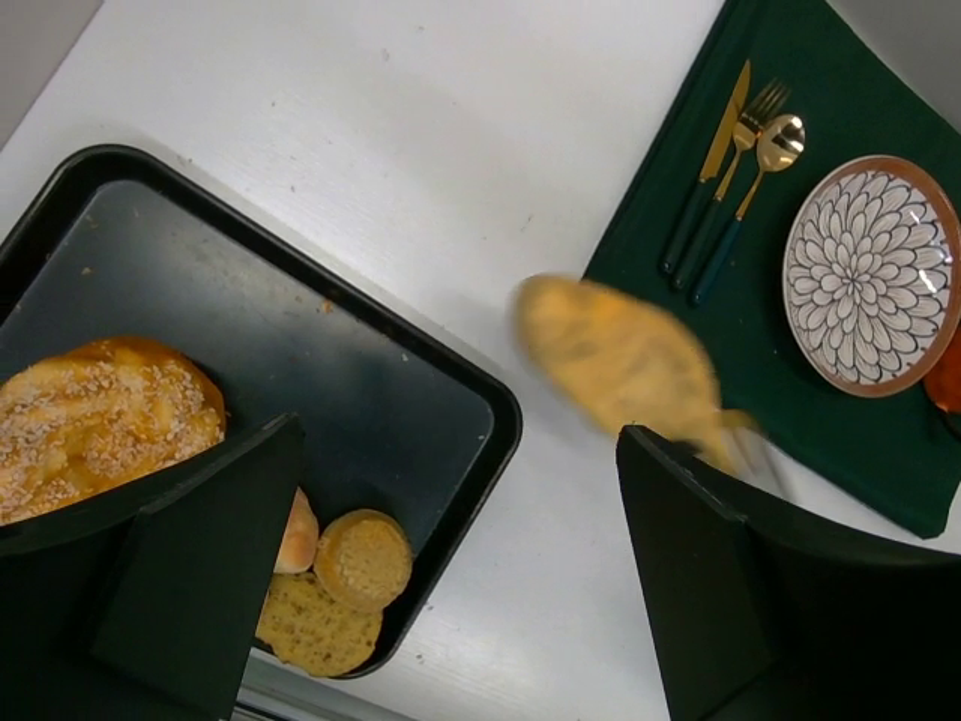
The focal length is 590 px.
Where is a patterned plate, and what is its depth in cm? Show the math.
Location: (873, 299)
Endpoints: (871, 156), (871, 397)
Size in pixels = 397 - 156 = 241 px
Actual size ≈ 20.5 cm
Distance = focal length · actual size / size in pixels = 590 · 20.5 / 241 = 50.2 cm
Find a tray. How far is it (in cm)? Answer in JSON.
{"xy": [122, 248], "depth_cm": 37.2}
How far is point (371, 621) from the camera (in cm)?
40.7
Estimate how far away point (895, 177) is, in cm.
50.9
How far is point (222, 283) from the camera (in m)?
0.391
